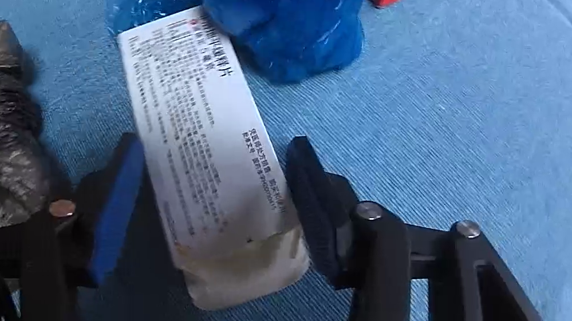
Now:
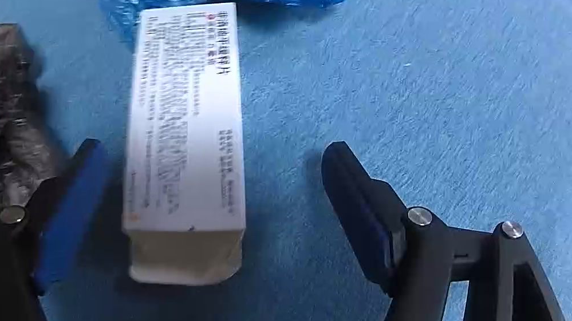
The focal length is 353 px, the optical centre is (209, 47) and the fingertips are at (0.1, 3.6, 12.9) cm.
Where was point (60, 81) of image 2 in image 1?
[59, 92]
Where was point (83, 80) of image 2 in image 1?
[83, 96]
